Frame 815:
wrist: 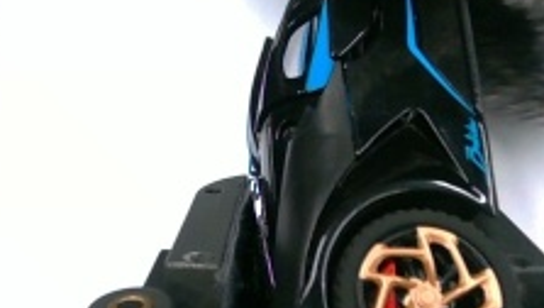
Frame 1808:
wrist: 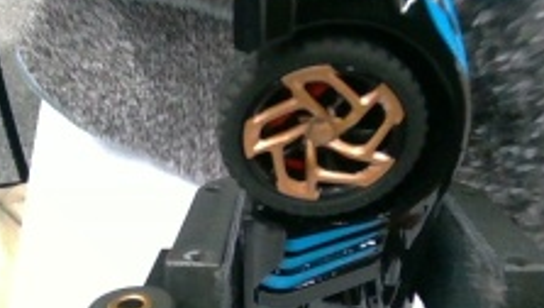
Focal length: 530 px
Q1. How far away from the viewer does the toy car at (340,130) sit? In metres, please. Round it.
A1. 0.07 m

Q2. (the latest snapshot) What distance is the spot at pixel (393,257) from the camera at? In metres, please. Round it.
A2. 0.08 m

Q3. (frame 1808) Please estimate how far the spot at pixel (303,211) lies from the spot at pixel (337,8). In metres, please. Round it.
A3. 0.03 m

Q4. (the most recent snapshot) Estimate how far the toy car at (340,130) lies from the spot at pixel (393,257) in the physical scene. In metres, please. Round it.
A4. 0.02 m

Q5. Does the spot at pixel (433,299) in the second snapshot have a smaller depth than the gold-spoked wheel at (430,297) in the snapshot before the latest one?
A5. no

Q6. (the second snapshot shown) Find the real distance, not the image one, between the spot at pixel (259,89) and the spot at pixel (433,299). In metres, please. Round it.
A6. 0.05 m

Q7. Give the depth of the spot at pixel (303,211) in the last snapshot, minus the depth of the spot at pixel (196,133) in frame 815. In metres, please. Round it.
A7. -0.07 m

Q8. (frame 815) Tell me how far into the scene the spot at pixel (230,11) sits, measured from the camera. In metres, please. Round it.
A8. 0.17 m

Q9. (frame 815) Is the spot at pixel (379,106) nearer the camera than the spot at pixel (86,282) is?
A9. yes

